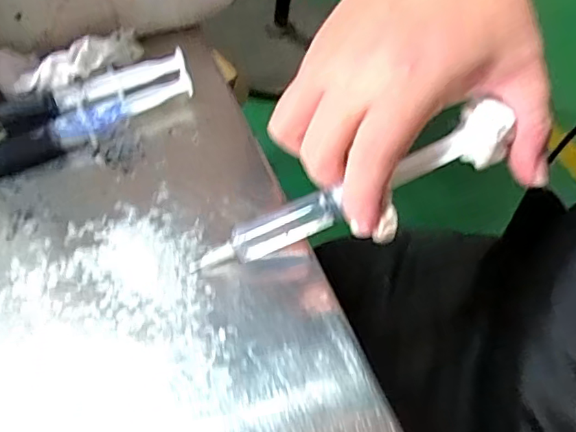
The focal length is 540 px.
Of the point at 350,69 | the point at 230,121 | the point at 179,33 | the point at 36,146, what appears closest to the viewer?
the point at 350,69

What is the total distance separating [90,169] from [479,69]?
21.3 centimetres

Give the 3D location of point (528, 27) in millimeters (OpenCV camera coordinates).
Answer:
(100, -79, 257)

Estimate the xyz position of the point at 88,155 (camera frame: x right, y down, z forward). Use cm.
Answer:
(-12.2, -3.7, 32.2)

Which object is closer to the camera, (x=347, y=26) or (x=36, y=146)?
(x=347, y=26)

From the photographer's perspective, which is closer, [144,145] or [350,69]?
[350,69]

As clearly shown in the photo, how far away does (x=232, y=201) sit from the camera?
0.318 meters

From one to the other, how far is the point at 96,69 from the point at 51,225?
0.105m

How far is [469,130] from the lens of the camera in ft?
0.875

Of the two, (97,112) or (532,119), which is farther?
(97,112)

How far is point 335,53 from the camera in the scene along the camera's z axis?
267mm

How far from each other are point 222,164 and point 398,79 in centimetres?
12.6

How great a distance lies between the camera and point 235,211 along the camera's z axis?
31.1 centimetres

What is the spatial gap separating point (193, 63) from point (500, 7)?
7.53 inches

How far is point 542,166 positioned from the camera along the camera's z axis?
0.264m

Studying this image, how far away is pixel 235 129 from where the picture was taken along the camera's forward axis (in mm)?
347

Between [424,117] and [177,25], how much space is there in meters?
0.216

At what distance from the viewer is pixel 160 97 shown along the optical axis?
1.109 feet

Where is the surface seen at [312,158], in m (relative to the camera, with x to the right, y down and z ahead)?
(0.011, -0.027, 0.272)

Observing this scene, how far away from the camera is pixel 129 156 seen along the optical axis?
324 mm

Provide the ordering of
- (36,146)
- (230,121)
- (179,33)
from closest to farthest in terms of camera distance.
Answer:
(36,146)
(230,121)
(179,33)

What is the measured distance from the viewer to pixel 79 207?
300 mm

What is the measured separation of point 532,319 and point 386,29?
0.596 feet
